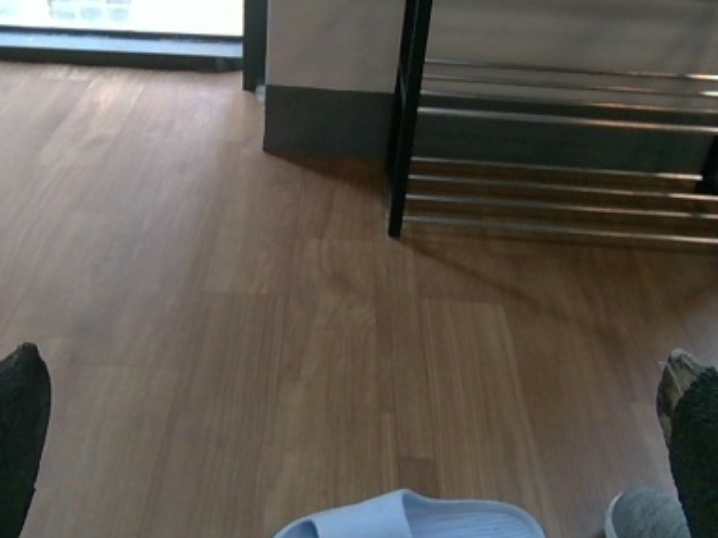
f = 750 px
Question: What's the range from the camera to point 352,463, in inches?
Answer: 28 in

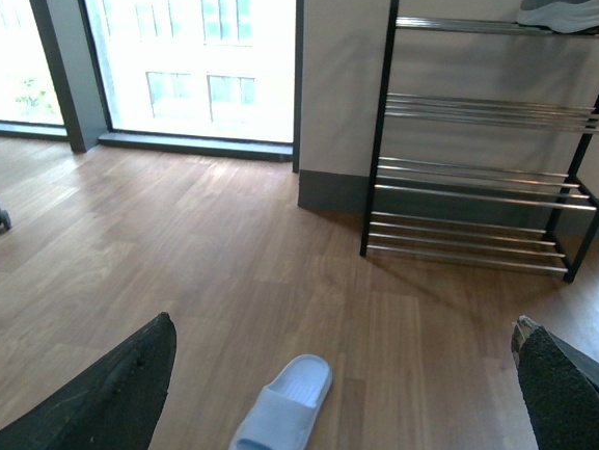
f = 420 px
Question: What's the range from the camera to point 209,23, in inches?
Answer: 61 in

